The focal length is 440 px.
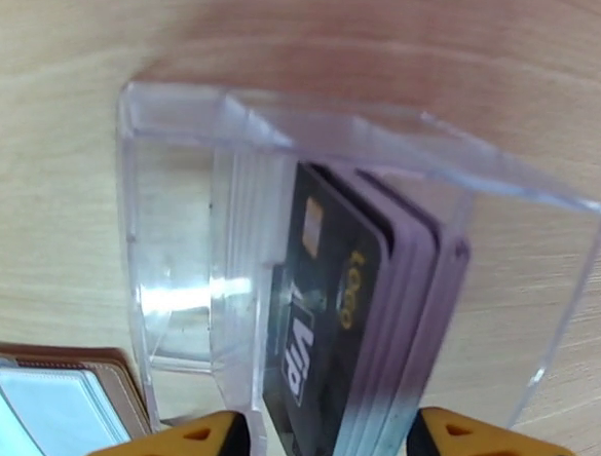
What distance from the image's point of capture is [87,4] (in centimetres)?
10.4

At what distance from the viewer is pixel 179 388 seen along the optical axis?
0.550 ft

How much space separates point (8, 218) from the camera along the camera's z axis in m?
0.13

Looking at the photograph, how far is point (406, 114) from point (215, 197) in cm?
6.4

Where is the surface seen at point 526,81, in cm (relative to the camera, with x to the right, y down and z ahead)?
(7.4, -4.8, 12.2)

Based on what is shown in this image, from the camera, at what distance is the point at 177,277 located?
14.5cm

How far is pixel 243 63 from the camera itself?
0.382 ft

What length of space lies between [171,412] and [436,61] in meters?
0.17

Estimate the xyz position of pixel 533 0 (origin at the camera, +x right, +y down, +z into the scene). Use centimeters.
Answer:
(7.5, -7.4, 11.0)

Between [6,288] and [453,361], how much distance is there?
0.19 meters

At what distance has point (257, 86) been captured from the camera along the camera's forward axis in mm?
119

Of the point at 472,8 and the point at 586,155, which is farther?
the point at 586,155

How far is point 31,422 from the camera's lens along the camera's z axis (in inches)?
6.41

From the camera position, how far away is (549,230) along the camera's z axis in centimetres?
14.6

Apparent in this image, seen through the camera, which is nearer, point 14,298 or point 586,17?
point 586,17

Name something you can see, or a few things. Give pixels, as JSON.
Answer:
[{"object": "clear case", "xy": [174, 232]}]

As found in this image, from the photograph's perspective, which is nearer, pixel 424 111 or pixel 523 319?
pixel 424 111

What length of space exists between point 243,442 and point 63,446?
149 mm
